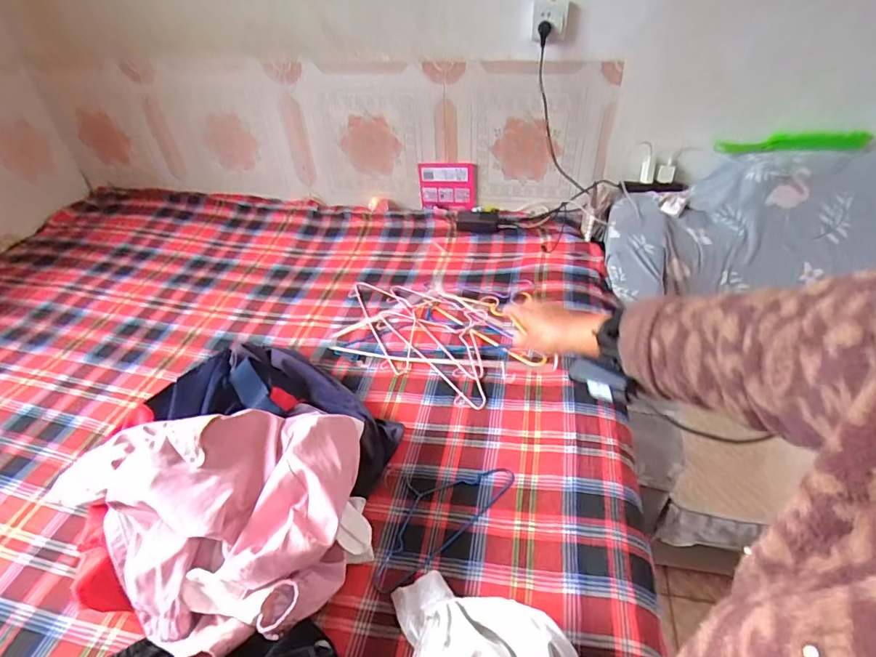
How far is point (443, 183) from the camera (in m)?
1.55
